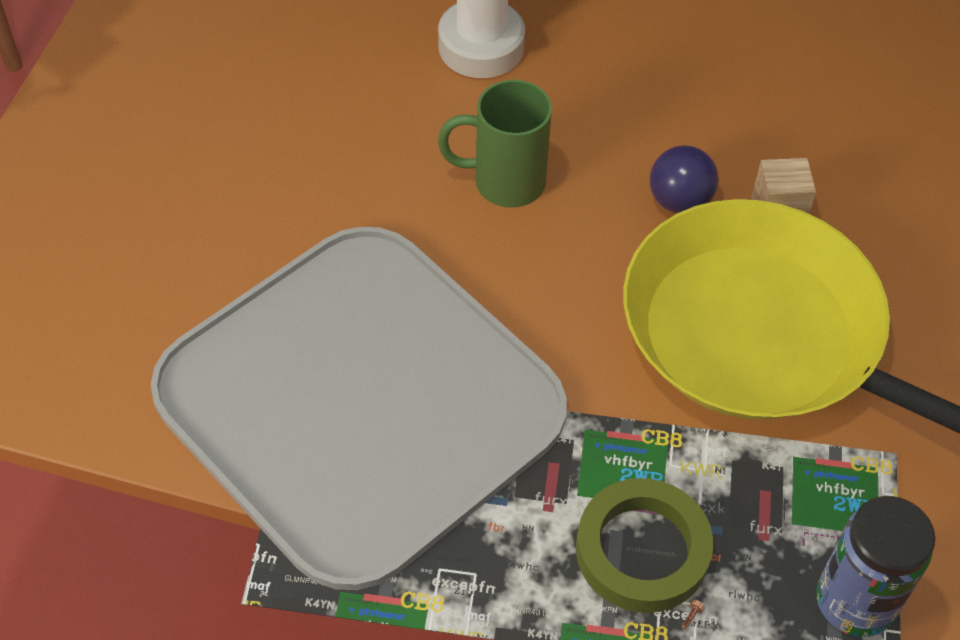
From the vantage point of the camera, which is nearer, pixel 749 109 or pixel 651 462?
pixel 651 462

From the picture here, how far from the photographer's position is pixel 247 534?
1997 millimetres

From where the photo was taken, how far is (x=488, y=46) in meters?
1.527

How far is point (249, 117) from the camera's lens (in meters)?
1.513

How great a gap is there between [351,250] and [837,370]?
46.7 centimetres

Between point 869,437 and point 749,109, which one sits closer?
point 869,437

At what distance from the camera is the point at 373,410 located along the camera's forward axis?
131.3cm

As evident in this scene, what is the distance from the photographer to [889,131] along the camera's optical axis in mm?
1516

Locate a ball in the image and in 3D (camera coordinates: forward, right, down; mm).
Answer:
(683, 178), at (1399, 193, -134)

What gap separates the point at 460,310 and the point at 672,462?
0.244 m

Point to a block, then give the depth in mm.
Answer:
(785,183), 1403 mm

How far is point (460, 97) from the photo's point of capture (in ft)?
5.031

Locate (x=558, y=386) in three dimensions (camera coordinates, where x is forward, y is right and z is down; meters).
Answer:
(1.320, 0.070, 0.059)

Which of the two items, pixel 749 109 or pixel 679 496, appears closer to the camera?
pixel 679 496

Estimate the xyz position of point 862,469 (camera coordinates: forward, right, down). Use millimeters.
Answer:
(1291, 334, 131)

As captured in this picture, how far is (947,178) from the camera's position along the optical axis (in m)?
1.482

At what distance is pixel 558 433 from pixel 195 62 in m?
0.584

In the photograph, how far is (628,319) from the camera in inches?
52.11

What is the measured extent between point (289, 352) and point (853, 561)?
20.95 inches
